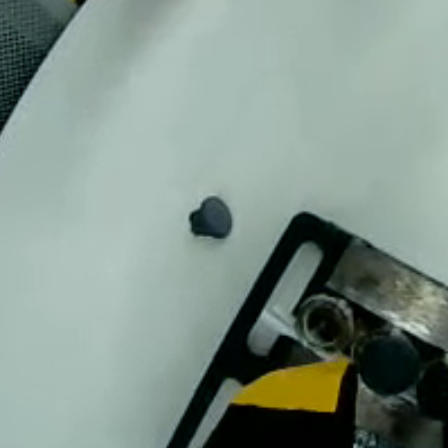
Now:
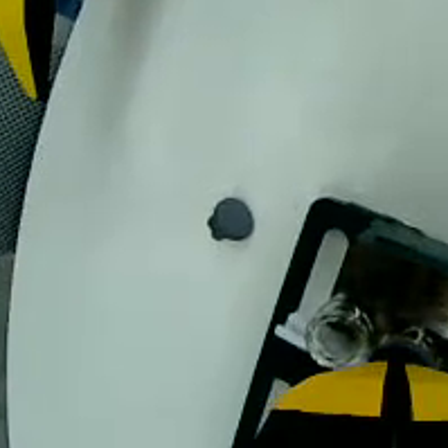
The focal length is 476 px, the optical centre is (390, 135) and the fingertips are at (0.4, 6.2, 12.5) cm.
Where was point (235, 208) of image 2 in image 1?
[218, 207]
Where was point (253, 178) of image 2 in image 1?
[237, 184]
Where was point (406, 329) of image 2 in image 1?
[383, 330]
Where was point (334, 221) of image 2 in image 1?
[311, 235]
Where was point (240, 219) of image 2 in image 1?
[222, 219]
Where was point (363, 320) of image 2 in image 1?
[350, 318]
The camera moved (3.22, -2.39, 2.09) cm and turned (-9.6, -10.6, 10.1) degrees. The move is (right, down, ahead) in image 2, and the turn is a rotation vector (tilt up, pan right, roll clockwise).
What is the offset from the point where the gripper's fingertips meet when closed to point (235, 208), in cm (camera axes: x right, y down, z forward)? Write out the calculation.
Same point in image 1: (218, 207)
Lens distortion: large, but it has little effect on this depth
Corrected for the turn = (218, 207) rotated by (9.6, 10.6, -10.1) degrees = (321, 145)
Shift in x = 321 - 235 = 86 px
Pixels from centre = 321 - 390 = -69 px
Depth = (focal length * move right - pixels from centre * move ahead) / shift = (476 * 3.22 - (-69) * 2.09) / 86 = (1532.72 - (-144.21)) / 86 = 1676.93 / 86 = 19.5 cm
Right of the camera: about -6.6 cm
Down from the camera: about 3.1 cm
Offset = (right, down, depth) - fingertips = (-6.6, 3.1, 19.5) - (0.4, 6.2, 12.5) = (-7.0, -3.1, 7.0) cm
Between the fingers? no
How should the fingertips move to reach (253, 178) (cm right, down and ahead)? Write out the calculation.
Same point in image 1: (237, 184)
Lens distortion: small
Corrected for the turn = (237, 184) rotated by (9.6, 10.6, -10.1) degrees = (334, 121)
Shift in x = 334 - 253 = 81 px
Pixels from centre = 334 - 390 = -56 px
Depth = (focal length * move right - pixels from centre * move ahead) / shift = (476 * 3.22 - (-56) * 2.09) / 81 = (1532.72 - (-117.04)) / 81 = 1649.76 / 81 = 20.4 cm
Right of the camera = (x - centre x) * depth / focal length = (253 - 390) * 20.4 / 476 = -5.9 cm
Down from the camera = (y - centre y) * depth / focal length = (178 - 135) * 20.4 / 476 = 1.8 cm
Offset = (right, down, depth) - fingertips = (-5.9, 1.8, 20.4) - (0.4, 6.2, 12.5) = (-6.3, -4.4, 7.9) cm
Between the fingers? no
